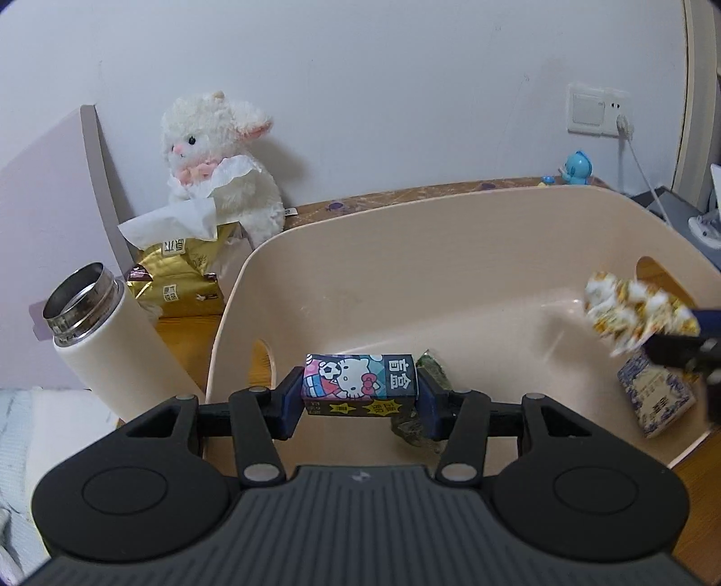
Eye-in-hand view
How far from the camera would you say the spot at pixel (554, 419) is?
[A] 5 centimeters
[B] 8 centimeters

B

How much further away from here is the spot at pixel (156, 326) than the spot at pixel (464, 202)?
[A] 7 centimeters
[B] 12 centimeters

B

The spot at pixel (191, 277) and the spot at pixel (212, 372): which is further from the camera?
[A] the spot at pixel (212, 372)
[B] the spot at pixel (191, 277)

B

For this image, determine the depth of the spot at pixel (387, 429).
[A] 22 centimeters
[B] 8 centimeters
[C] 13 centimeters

A

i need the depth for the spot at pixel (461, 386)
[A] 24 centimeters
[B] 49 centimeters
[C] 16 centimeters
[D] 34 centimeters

A

